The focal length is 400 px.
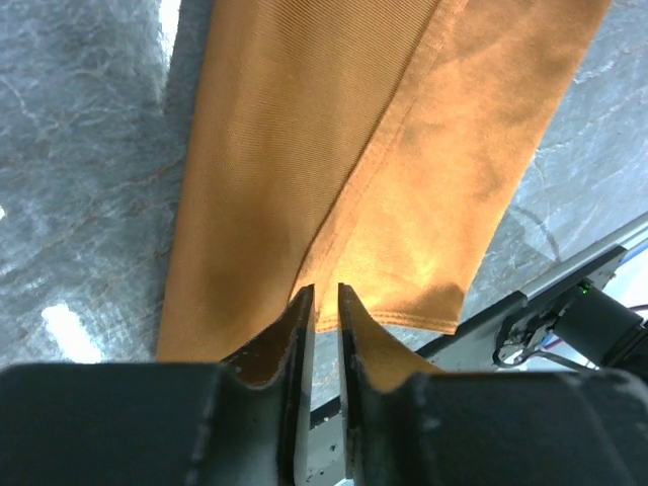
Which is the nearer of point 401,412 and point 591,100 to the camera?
point 401,412

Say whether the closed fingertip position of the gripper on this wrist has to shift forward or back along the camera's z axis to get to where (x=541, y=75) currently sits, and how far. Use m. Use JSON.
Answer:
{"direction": "forward", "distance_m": 0.027}

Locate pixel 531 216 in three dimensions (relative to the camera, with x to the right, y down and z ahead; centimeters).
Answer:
(13.7, -1.9, 26.9)

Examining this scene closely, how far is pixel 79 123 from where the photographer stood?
3.75 inches

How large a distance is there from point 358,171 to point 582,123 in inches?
6.12

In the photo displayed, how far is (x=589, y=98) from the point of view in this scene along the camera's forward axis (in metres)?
0.224

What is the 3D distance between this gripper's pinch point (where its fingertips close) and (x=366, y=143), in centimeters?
7.1

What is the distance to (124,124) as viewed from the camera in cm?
10.1

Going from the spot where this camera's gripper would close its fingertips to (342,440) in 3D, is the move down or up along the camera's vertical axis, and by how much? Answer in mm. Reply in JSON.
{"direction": "down", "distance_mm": 131}

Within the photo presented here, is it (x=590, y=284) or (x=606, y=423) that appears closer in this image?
(x=606, y=423)

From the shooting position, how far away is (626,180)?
337mm

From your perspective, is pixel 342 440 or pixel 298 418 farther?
pixel 342 440

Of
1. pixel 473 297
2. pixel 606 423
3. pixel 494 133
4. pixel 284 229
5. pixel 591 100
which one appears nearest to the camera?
pixel 606 423

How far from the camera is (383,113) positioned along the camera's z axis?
0.171m

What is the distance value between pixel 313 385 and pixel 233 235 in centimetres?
11.6

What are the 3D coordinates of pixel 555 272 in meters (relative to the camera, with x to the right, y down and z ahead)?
(0.211, 0.026, 0.368)

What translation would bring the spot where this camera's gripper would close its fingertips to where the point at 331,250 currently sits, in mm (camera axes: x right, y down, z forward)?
(2, -16, 35)

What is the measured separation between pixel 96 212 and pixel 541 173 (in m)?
0.237

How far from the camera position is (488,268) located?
0.906 ft

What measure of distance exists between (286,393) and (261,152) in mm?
102

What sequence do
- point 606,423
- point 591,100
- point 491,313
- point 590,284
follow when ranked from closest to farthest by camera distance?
point 606,423 < point 591,100 < point 491,313 < point 590,284

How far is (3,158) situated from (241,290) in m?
0.099

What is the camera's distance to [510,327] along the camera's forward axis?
13.84 inches

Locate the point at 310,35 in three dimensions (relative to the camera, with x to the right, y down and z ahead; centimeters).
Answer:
(-0.7, -7.1, 13.4)

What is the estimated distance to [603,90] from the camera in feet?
0.751

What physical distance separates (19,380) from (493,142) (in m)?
0.206

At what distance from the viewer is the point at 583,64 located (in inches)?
7.89
